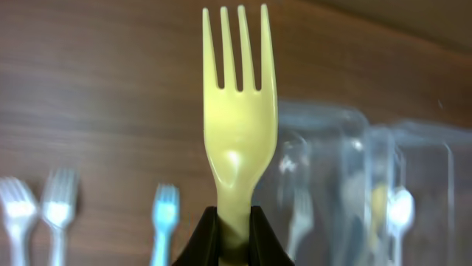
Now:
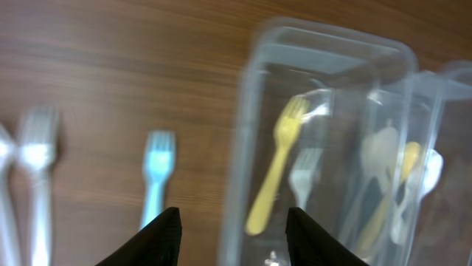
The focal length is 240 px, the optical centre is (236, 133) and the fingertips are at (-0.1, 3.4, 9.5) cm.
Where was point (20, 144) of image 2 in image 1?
[43, 206]
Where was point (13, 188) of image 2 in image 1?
[33, 246]
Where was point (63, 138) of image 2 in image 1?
[81, 195]
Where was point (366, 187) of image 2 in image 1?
[350, 225]
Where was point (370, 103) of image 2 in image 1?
[341, 152]
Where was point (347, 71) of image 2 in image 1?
[321, 128]
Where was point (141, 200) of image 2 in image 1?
[149, 249]
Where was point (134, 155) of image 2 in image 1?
[142, 208]
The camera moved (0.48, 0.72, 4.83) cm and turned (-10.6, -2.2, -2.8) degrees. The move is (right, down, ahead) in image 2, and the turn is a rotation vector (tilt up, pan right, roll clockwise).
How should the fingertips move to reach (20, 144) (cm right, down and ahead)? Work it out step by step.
In image 1: (43, 206)
Lens distortion: small
Corrected for the turn = (43, 206) rotated by (10.6, 2.2, 2.8) degrees = (62, 150)
Shift in x = 62 − 20 = 42 px
Pixels from centre = 62 − 236 = -174 px
Depth = (focal length × move right − pixels from centre × move ahead) / shift = (240 × 0.48 − (-174) × 4.83) / 42 = (115.2 − (-840.42)) / 42 = 955.62 / 42 = 22.8 cm
Right of the camera ≈ -20.9 cm
Down from the camera ≈ 1.0 cm
From the fingertips = (right, down, depth) − fingertips = (-20.9, 1.0, 22.8) − (-0.1, 3.4, 9.5) = (-20.8, -2.4, 13.3) cm
Is that point where the fingertips would close? no
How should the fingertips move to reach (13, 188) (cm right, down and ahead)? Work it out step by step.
In image 1: (33, 246)
Lens distortion: small
Corrected for the turn = (33, 246) rotated by (10.6, 2.2, 2.8) degrees = (56, 184)
Shift in x = 56 − 13 = 43 px
Pixels from centre = 56 − 236 = -180 px
Depth = (focal length × move right − pixels from centre × move ahead) / shift = (240 × 0.48 − (-180) × 4.83) / 43 = (115.2 − (-869.4)) / 43 = 984.6 / 43 = 22.9 cm
Right of the camera ≈ -21.6 cm
Down from the camera ≈ 5.2 cm
From the fingertips = (right, down, depth) − fingertips = (-21.6, 5.2, 22.9) − (-0.1, 3.4, 9.5) = (-21.5, 1.8, 13.4) cm
Is that point where the fingertips would close? no
